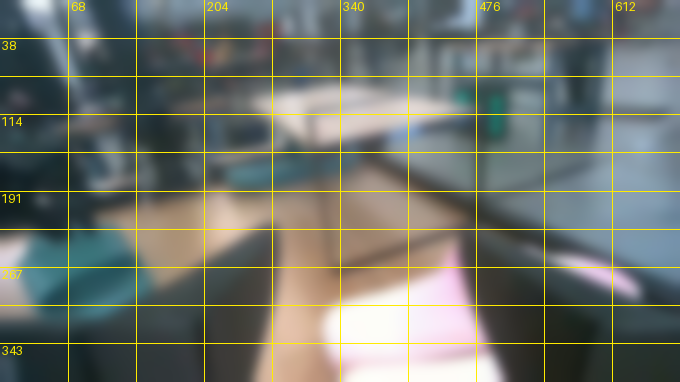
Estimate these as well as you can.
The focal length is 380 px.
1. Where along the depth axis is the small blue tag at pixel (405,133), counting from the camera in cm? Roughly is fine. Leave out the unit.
39
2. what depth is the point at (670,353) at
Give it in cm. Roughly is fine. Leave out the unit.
5
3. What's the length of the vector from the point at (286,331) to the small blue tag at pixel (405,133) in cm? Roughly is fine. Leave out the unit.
23
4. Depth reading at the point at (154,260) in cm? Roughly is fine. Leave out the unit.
50
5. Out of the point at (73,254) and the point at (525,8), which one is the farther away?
point at (525,8)
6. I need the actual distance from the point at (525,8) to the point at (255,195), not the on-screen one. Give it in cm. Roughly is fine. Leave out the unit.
363
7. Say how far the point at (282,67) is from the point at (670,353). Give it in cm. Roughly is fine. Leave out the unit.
401
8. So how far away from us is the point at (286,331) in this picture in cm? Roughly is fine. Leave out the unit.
35
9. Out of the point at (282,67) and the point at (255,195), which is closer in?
point at (255,195)
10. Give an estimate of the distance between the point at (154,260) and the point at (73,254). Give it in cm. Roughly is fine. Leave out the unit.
10
